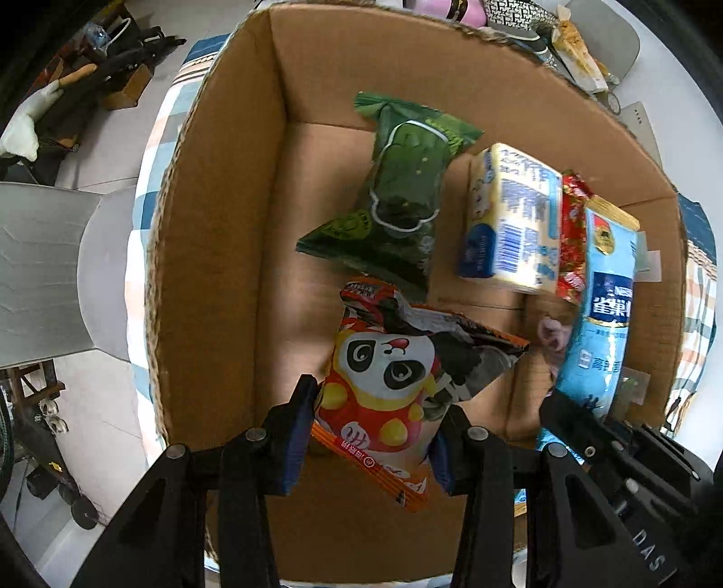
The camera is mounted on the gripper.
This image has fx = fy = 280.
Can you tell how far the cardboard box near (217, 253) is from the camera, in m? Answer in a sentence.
Along the camera's viewing axis, the cardboard box near (217, 253) is 0.101m out.
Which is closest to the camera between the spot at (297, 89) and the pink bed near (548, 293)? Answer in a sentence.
I can't tell, because I don't see any pink bed.
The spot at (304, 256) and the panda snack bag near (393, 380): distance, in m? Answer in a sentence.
The vector from the spot at (304, 256) to the panda snack bag near (393, 380) has a length of 0.112m.
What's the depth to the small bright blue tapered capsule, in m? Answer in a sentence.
I can't find the small bright blue tapered capsule in this picture.
